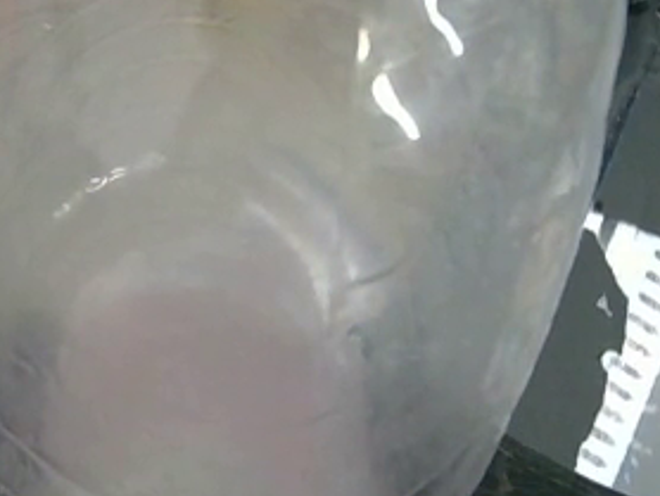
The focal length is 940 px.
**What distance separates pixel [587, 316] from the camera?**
It's about 43.7 centimeters away.

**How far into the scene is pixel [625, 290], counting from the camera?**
Somewhere near 44.6 centimeters.

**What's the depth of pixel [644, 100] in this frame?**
Estimated at 45.8 centimeters.

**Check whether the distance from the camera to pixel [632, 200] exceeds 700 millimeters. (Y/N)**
N

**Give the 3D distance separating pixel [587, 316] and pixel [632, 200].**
roughly 6.0 centimeters

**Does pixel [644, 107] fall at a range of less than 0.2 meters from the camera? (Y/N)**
N

